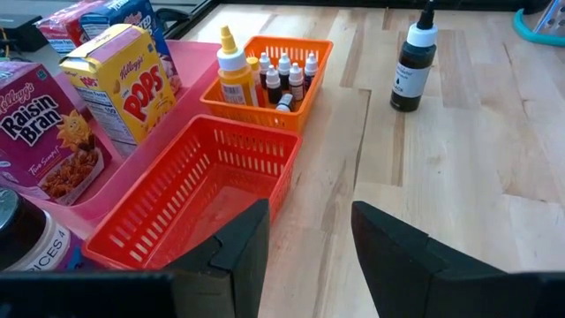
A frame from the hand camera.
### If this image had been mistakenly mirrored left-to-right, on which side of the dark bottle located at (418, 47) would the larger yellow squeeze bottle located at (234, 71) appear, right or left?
right

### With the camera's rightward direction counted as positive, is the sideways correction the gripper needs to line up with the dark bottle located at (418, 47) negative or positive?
positive

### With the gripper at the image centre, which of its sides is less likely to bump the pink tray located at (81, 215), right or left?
right

